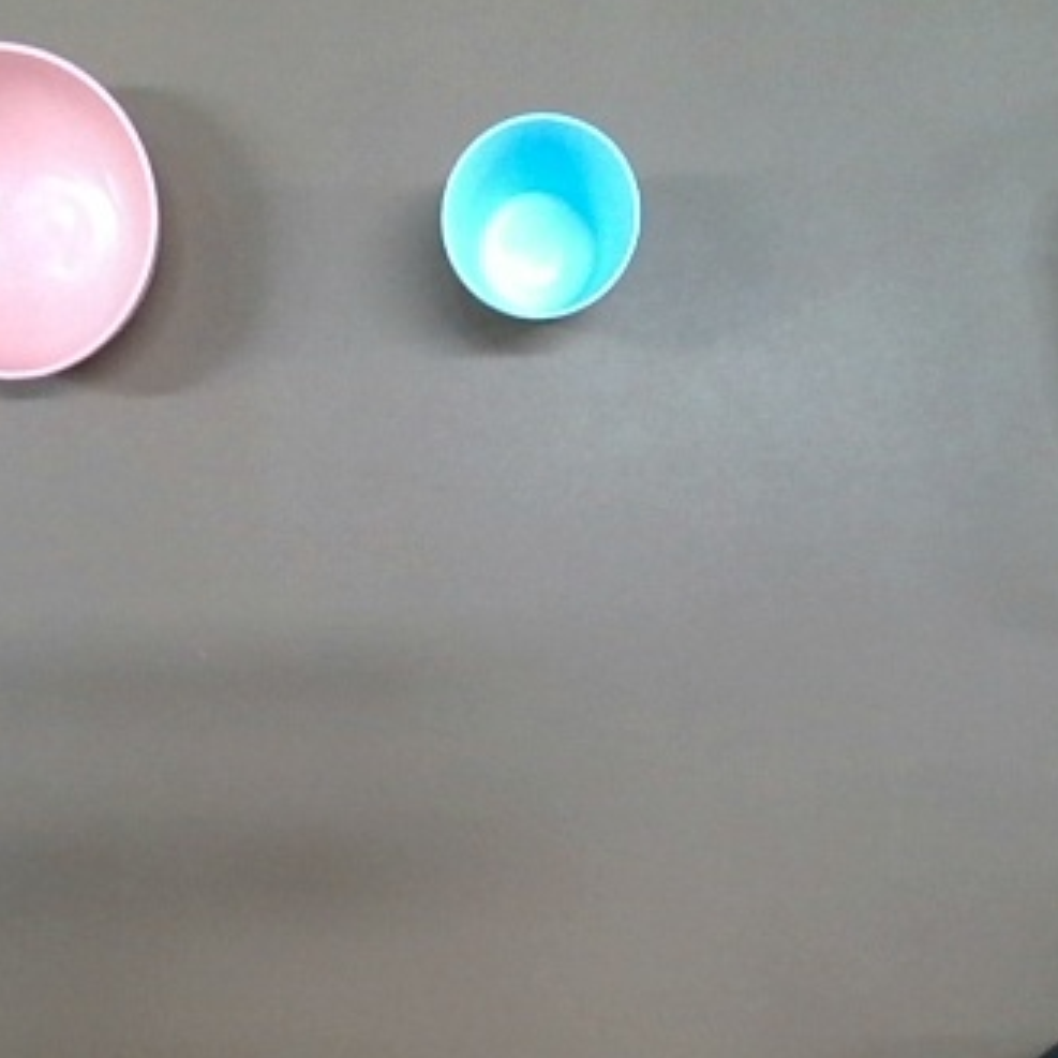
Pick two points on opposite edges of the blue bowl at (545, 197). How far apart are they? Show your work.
Actual span ≈ 9.0 cm
Opposite edges: (540, 114), (540, 319)
Span in pixels = 319 - 114 = 205 px
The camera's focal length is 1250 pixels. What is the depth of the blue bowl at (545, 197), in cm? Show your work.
Distance from the camera = focal length · actual span / span in pixels = 1250 · 9.0 / 205 = 54.9 cm
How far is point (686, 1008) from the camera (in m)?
0.616
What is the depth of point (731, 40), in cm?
53.4
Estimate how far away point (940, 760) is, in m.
0.585
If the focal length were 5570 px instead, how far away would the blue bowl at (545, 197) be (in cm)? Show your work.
Distance from the camera = focal length · actual span / span in pixels = 5570 · 9.0 / 205 = 244.5 cm
